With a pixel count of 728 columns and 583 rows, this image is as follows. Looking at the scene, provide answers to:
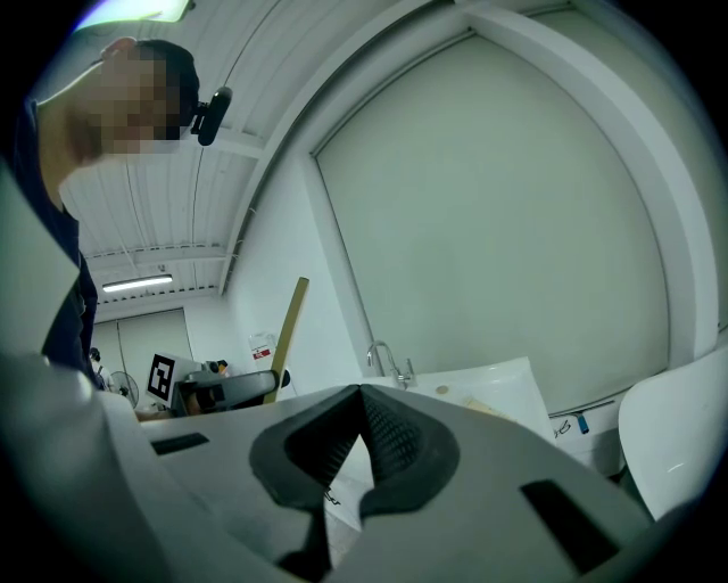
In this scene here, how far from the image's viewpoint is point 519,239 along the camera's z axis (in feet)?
1.705

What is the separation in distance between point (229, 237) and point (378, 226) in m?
2.470

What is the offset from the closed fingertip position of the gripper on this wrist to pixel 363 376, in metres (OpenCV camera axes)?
(0.011, 0.408, 0.773)

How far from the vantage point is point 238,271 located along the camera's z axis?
2352 millimetres

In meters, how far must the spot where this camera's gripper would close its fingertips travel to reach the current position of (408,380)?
0.668

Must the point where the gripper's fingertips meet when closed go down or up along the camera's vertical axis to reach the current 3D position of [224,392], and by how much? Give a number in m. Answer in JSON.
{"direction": "down", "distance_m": 0.054}

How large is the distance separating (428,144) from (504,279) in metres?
0.748

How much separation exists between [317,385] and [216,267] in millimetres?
3083

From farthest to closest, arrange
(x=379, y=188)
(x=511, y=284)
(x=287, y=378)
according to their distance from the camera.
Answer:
(x=379, y=188)
(x=511, y=284)
(x=287, y=378)

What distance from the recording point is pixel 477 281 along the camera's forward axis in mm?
643

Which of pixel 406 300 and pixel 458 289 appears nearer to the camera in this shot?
pixel 458 289

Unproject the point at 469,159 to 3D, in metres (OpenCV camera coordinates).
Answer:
(0.478, -0.591, 0.586)

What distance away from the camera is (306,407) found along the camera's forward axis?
7.6 centimetres

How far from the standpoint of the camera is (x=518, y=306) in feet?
1.784

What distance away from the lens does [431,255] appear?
757 mm

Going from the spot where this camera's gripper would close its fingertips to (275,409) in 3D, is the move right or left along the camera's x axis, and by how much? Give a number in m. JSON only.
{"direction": "left", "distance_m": 0.034}

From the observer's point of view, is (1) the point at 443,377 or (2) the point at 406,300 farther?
(2) the point at 406,300

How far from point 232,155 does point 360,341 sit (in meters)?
1.958

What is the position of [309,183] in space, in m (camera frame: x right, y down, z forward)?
(-0.373, -0.763, 1.073)

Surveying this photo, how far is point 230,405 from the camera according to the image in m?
0.137

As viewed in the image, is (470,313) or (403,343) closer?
(470,313)

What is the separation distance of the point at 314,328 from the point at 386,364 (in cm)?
51.9

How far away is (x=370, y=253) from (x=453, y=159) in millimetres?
645

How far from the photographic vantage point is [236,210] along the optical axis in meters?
1.752

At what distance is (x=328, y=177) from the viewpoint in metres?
1.147

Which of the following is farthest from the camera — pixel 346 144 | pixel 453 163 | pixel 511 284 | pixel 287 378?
pixel 346 144

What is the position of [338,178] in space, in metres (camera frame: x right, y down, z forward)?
(-0.172, -0.804, 1.083)
